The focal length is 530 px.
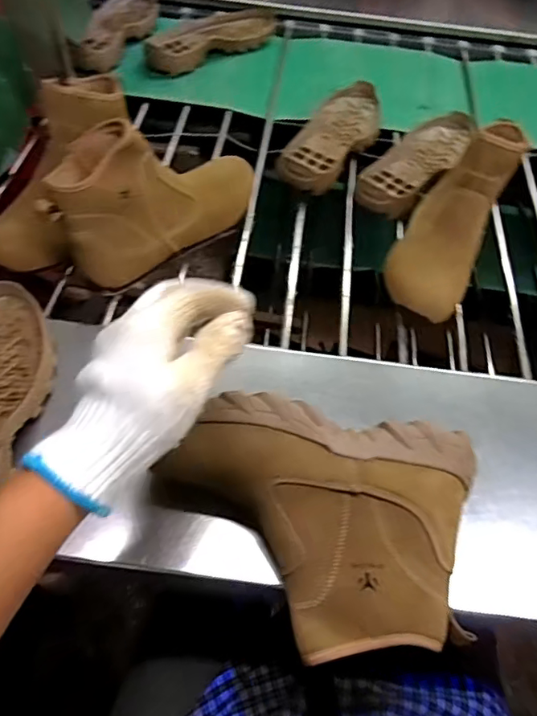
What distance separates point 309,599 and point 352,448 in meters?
0.116

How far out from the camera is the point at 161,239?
0.618 m

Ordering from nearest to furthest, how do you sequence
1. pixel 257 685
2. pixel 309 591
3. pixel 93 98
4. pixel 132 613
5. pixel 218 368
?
pixel 218 368 < pixel 309 591 < pixel 257 685 < pixel 93 98 < pixel 132 613

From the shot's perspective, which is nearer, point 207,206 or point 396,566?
point 396,566

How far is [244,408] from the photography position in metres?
0.404

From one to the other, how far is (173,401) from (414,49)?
998mm

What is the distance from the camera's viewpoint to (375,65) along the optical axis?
3.165 ft

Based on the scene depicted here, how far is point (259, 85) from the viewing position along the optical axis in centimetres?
91.9

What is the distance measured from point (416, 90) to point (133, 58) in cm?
50.4

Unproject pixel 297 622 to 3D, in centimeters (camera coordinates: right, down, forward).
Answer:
(2.1, 19.5, 39.6)

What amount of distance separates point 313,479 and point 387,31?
3.290 feet

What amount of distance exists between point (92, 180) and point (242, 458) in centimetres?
34.3

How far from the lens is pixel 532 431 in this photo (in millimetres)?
534

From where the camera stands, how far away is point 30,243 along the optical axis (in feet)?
1.937

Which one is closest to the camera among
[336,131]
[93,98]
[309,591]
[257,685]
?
[309,591]

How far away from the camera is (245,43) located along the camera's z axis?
96.2cm

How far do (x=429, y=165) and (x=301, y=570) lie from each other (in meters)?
0.659

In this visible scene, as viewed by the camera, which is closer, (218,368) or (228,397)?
(218,368)

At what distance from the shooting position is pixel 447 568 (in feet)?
1.351

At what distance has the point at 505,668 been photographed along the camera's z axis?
1.069 m

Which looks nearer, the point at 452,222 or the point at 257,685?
the point at 257,685

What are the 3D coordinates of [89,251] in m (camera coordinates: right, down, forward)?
(-0.198, -0.118, 0.578)

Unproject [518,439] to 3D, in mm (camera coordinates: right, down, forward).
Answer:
(247, 81, 531)
